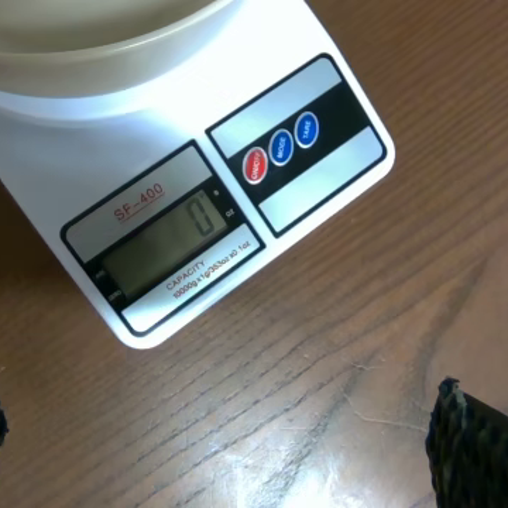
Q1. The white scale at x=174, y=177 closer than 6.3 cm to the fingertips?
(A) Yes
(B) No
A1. B

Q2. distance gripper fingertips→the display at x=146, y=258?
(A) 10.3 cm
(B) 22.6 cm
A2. A

